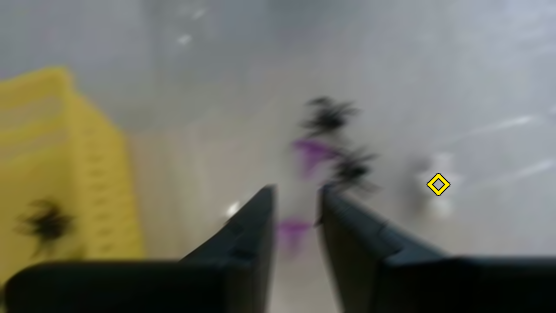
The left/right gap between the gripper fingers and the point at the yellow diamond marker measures 7.7 cm to the right.
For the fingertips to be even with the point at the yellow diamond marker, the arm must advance 4.1 cm.
